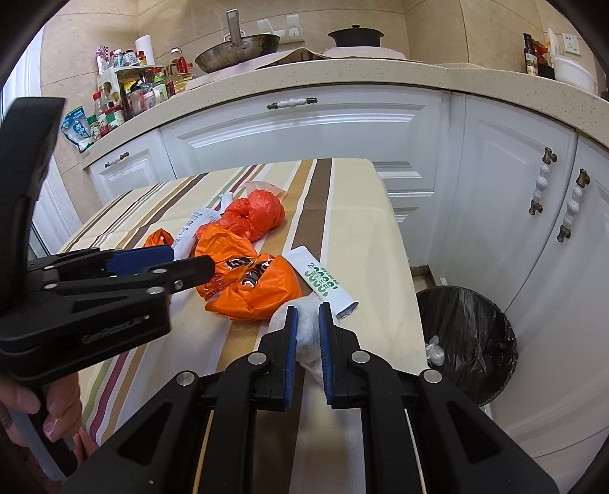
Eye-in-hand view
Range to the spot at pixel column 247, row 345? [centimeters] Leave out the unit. 15
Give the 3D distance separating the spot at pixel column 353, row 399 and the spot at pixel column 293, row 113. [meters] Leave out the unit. 0.59
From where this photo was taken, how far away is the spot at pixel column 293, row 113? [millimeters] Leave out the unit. 499
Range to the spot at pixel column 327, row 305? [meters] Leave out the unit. 0.11
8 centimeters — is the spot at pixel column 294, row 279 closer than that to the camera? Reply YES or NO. NO
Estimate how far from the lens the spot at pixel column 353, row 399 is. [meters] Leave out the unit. 0.06
